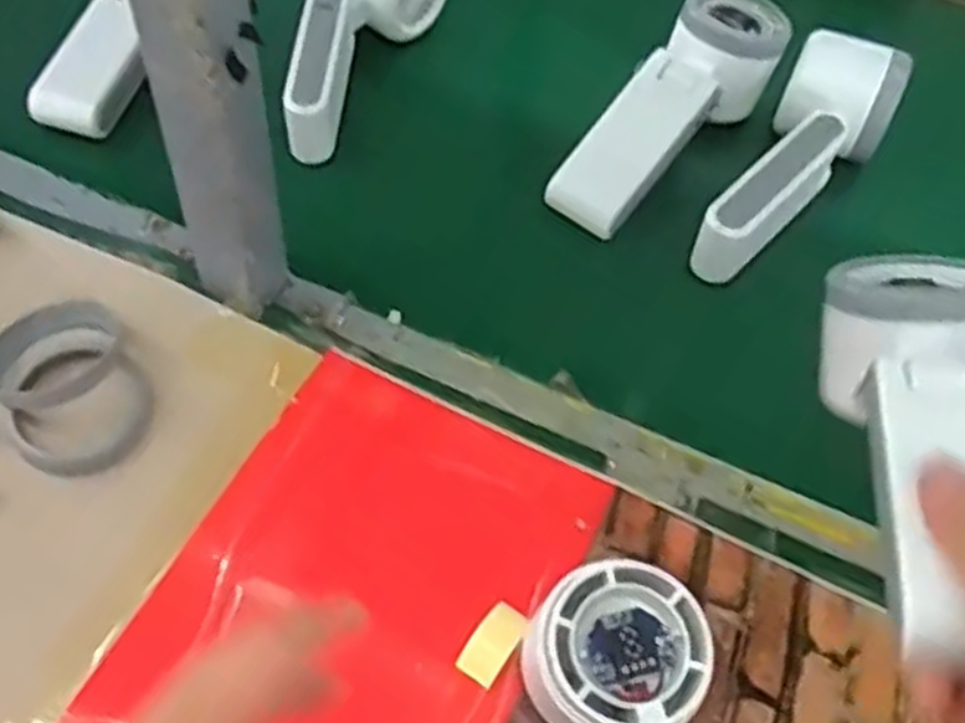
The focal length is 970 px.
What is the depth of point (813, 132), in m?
0.470
